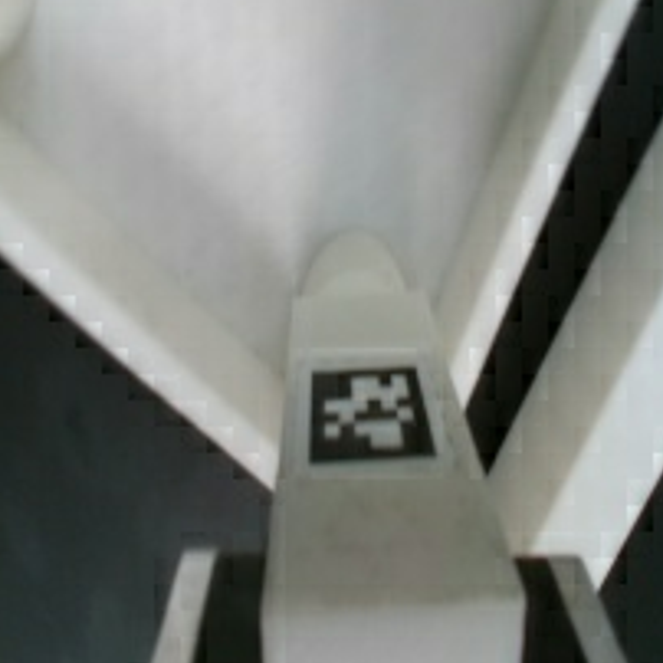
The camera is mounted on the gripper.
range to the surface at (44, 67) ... 14 cm
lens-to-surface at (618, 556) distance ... 17 cm
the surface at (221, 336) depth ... 15 cm
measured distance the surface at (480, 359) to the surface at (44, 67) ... 12 cm
